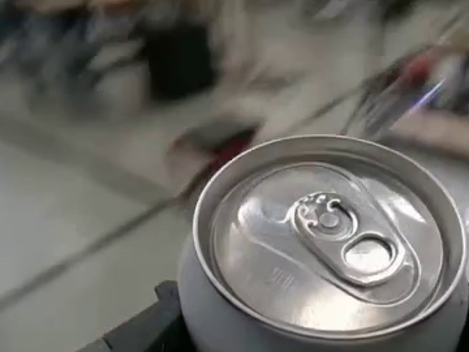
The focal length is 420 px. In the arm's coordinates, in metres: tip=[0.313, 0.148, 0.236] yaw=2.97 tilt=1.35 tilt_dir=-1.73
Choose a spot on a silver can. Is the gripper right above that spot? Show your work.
Silver can: pixel (323, 262)
Where the gripper would land: (326, 305)
Error right in the picture ≈ -0.002 m
Error up in the picture ≈ -0.018 m, after correcting for the viewing angle (in raw pixels, the point is above the landing spot)
Picture right, in the arm's axes = (cos(yaw), sin(yaw)) = (cos(2.97), sin(2.97)) = (-0.985, 0.171)
Picture up, in the arm's axes = (-sin(yaw), cos(yaw)) = (-0.171, -0.985)
Move = error right * picture right + error up * picture up = -0.002 * (-0.985, 0.171) + (-0.018) * (-0.171, -0.985) = (0.005, 0.017) m
New position = tip + move = (0.313, 0.148) + (0.005, 0.017) = (0.318, 0.165) m
Distance to move = sqrt(0.005^2 + 0.017^2) = 0.018 m
Lined up (within 0.02 m)? 0.018 < 0.02, so yes
